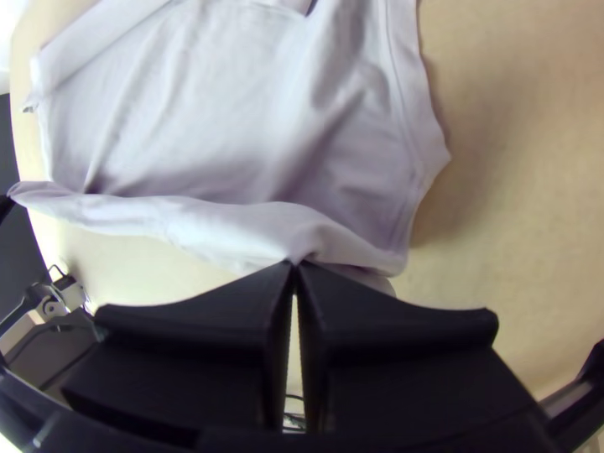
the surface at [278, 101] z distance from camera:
19.2 cm
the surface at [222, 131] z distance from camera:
21.7 cm
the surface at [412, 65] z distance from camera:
15.1 cm
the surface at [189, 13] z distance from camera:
18.0 cm
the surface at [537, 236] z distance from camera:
16.4 cm
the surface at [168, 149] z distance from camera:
24.3 cm
